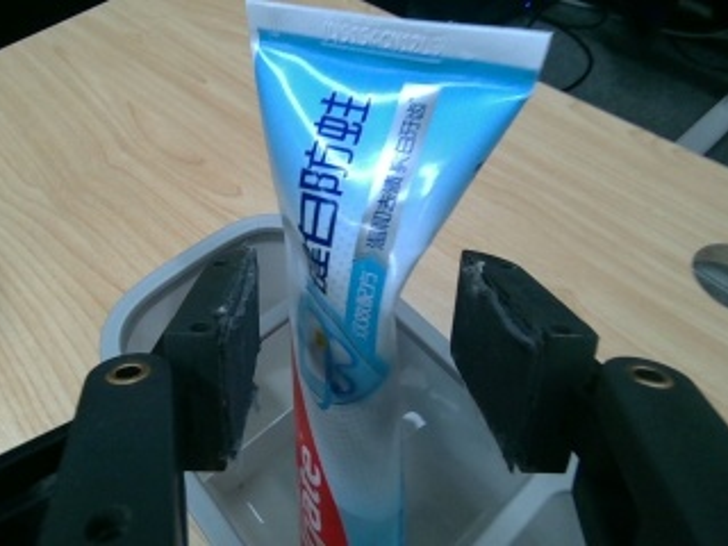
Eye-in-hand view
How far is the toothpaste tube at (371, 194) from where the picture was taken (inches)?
3.6 inches.
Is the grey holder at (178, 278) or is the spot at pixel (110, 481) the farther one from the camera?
The grey holder at (178, 278).
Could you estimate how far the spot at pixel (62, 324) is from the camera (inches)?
10.2 inches.
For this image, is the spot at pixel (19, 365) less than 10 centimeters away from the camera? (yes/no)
No.
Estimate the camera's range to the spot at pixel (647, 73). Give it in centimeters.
149.6 centimeters.
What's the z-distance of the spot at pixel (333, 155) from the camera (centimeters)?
9.3 centimeters.
